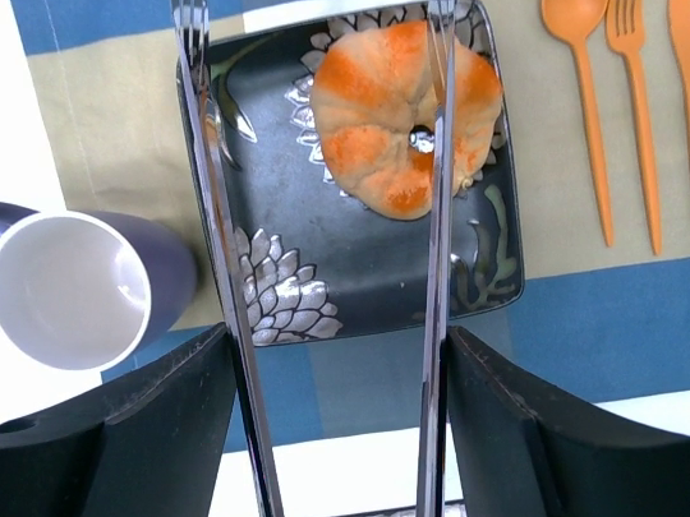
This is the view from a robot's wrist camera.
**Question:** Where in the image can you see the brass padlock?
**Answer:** No brass padlock visible.

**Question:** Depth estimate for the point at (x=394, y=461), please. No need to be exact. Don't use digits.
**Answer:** Thirty-five centimetres.

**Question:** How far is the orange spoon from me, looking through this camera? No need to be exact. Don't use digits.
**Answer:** Thirty-one centimetres.

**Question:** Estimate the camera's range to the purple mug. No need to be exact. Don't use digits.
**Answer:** Twenty-nine centimetres.

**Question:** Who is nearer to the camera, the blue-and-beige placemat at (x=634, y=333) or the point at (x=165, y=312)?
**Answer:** The point at (x=165, y=312).

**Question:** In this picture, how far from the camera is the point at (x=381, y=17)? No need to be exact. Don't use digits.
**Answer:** Thirty centimetres.

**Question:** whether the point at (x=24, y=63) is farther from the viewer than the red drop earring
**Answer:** Red drop earring not found.

